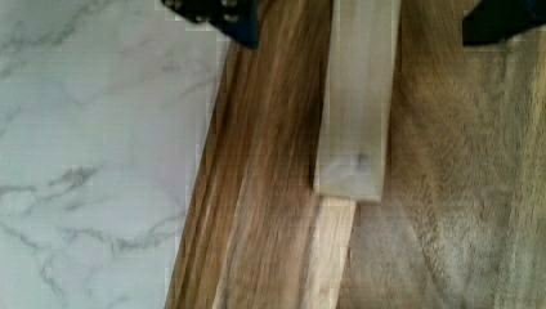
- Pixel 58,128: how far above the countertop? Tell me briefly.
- It's 0.0 centimetres up.
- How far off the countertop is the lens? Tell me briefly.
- It's 23.2 centimetres up.
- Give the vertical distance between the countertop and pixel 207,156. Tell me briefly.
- Its height is 1.5 centimetres.
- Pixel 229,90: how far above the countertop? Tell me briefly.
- It's 1.6 centimetres up.
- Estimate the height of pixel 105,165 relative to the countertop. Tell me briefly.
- Its height is 0.0 centimetres.
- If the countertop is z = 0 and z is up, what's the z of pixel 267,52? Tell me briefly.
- Its height is 1.6 centimetres.
